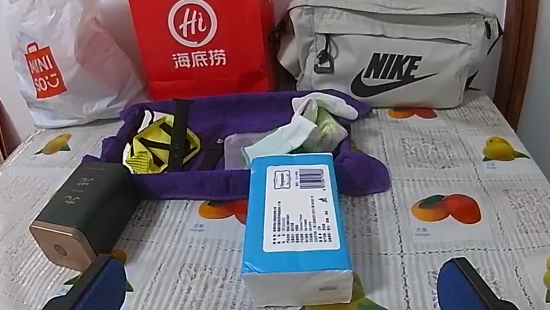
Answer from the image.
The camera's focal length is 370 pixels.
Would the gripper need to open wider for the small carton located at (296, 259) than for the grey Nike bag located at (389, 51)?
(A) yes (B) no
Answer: (B) no
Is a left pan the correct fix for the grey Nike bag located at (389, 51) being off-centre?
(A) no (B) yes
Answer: (A) no
